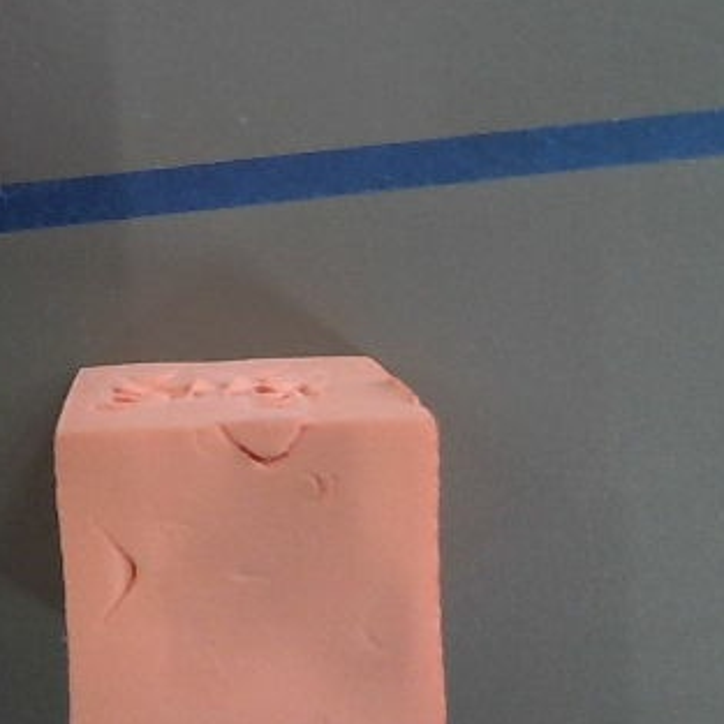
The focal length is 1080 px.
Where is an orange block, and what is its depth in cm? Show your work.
Pixel: (250, 503)
Edges: (65, 578), (437, 564)
Size in pixels = sqrt((437 - 65)^2 + (578 - 564)^2) = 372 px
True size ≈ 5.9 cm
Distance = focal length * true size / size in pixels = 1080 * 5.9 / 372 = 17.1 cm
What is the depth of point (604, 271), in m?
0.233
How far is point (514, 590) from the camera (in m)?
0.239
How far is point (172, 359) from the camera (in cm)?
22.7
